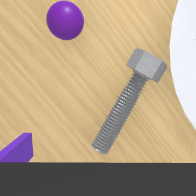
Q1. Range to the bolt at x=127, y=99? Use a full sentence.
A1. In camera coordinates, the bolt at x=127, y=99 has a depth of 22.4 cm.

Q2. Does the surface at x=25, y=151 lie farther from the camera than the ball at x=65, y=20? Reply YES or NO.
A2. NO

Q3. distance camera the surface at x=5, y=43
Use a full sentence.
A3. In this image, the depth of the surface at x=5, y=43 is roughly 25.6 cm.

